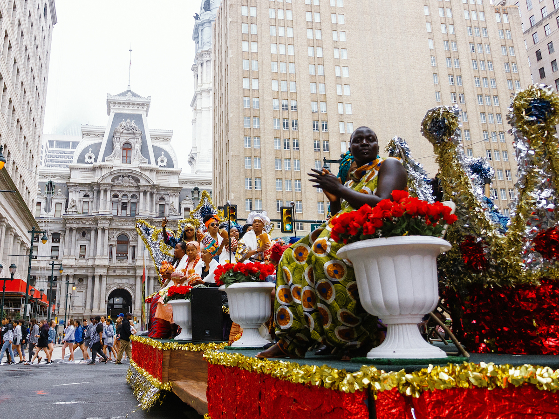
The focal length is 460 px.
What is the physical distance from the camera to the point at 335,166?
4831 cm

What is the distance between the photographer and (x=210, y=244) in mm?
7961

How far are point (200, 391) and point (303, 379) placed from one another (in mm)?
2946

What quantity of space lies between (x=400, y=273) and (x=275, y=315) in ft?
3.62

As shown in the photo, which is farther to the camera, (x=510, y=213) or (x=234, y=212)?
(x=234, y=212)

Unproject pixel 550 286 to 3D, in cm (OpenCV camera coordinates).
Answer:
(176, 50, 299)

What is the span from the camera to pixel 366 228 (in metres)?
2.24

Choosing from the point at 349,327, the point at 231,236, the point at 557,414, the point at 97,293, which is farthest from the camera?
the point at 97,293

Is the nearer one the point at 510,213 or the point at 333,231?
the point at 333,231

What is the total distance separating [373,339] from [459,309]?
1.08 meters

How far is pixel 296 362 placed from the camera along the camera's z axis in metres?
2.44

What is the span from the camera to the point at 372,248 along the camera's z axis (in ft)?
7.32

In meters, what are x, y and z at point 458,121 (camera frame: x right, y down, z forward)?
(1.39, -0.69, 3.58)

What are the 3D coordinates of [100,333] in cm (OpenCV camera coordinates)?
(-742, 513, 1912)

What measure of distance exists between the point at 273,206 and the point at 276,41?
2007 centimetres

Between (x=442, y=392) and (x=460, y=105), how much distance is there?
56963 millimetres

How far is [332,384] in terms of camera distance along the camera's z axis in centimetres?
191

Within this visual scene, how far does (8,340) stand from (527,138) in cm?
2040

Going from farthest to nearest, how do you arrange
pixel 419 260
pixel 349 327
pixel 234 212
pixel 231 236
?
pixel 234 212, pixel 231 236, pixel 349 327, pixel 419 260

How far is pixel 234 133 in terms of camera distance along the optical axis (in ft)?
162

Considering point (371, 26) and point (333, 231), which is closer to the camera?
point (333, 231)

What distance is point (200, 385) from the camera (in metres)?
5.01

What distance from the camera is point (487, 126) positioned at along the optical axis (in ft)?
173
